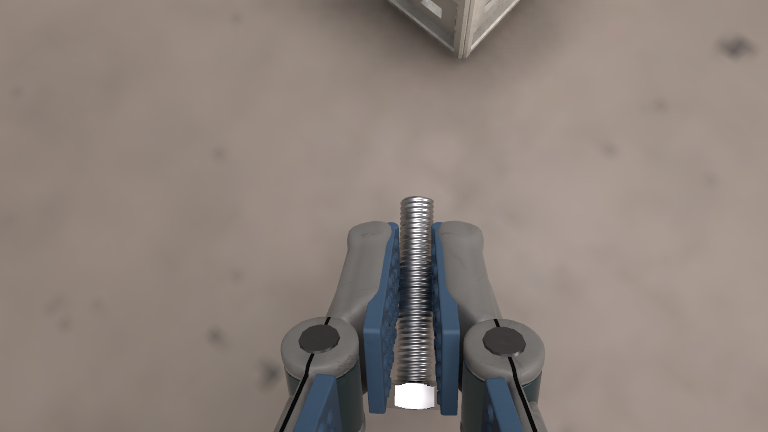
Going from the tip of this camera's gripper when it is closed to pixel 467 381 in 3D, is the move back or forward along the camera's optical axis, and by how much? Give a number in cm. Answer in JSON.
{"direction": "back", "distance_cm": 3.5}

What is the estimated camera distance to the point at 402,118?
247mm

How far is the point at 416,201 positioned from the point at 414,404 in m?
0.054

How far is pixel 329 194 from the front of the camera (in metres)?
0.243

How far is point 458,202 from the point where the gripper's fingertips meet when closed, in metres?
0.109

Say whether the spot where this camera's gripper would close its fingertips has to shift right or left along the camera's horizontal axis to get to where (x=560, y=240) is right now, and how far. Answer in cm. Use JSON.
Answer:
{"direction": "right", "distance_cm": 6.9}

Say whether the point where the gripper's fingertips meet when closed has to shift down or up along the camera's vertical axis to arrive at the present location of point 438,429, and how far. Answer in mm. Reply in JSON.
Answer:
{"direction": "down", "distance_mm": 70}

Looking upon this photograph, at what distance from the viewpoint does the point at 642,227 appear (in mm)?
229

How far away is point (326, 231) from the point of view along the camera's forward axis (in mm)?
239

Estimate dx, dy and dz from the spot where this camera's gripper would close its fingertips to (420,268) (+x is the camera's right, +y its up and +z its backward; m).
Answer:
(0.002, 0.005, -0.010)

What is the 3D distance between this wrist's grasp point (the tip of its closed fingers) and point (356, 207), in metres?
0.110

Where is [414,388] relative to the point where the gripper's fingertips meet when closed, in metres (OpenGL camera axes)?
(0.000, -0.024, 0.002)

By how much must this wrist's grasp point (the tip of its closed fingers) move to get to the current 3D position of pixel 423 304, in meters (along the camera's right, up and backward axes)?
(0.003, -0.005, -0.007)

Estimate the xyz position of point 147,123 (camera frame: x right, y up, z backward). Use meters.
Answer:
(-0.114, 0.045, -0.256)

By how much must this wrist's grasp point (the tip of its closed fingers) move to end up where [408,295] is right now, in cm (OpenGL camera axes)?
(-0.1, -0.3, -0.8)

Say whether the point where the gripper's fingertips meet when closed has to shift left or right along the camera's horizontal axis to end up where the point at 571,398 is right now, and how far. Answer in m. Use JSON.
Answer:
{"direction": "right", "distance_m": 0.069}

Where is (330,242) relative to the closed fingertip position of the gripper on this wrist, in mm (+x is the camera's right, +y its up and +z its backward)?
(-32, 7, -104)

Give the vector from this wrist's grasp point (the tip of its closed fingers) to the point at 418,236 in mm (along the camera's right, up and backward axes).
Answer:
(2, 13, -12)
